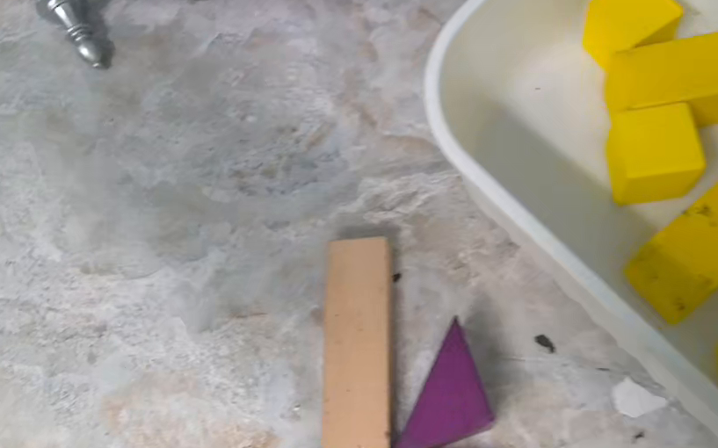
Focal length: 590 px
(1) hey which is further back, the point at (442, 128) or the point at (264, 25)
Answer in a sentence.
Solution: The more distant is the point at (264, 25).
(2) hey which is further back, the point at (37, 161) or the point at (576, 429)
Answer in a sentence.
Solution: The more distant is the point at (37, 161).
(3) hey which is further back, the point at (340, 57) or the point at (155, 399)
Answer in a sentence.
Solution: The more distant is the point at (340, 57).
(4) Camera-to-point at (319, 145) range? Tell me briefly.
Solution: Depth: 12.4 in.
